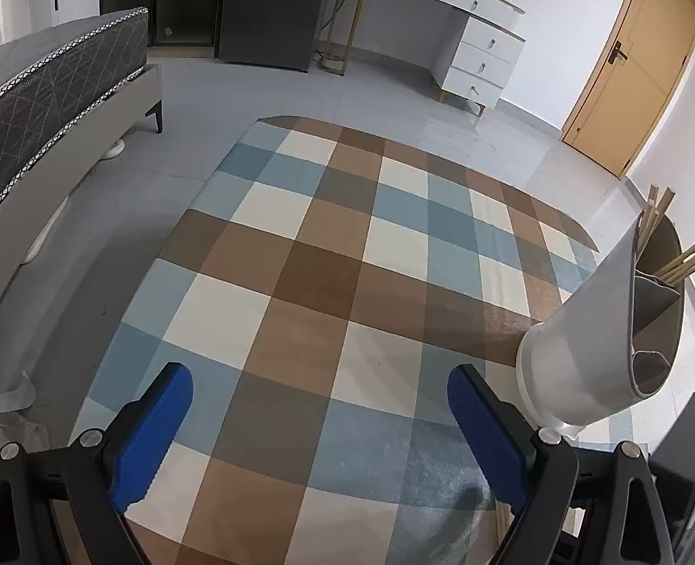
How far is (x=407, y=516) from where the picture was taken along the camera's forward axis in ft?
0.586

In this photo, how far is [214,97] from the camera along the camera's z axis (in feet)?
3.620

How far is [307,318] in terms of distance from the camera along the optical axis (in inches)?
9.80

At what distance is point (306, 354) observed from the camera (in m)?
0.232

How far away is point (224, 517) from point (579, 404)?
255mm

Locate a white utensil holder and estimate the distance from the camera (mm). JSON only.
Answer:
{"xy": [594, 337], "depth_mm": 177}

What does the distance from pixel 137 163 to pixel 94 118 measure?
0.266 metres

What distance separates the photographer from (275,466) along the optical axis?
18.1 cm

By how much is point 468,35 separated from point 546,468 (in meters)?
1.822

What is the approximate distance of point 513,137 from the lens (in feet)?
5.428

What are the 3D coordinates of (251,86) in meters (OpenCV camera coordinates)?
(-0.402, -0.859, 1.223)

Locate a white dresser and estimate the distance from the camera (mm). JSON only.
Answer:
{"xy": [470, 37], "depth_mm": 1243}

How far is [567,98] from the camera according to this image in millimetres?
1769

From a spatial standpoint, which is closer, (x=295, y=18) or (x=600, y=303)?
(x=600, y=303)

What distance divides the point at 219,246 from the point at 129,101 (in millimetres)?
741

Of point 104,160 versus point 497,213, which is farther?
point 104,160

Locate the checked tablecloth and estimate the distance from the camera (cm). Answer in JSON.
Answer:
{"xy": [319, 289], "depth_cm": 26.7}

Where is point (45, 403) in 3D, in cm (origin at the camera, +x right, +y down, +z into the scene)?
(-54.4, 22.7, 38.6)

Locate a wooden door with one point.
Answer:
(631, 63)

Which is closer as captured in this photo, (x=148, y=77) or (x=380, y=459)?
(x=380, y=459)

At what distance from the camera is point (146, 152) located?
32.39 inches
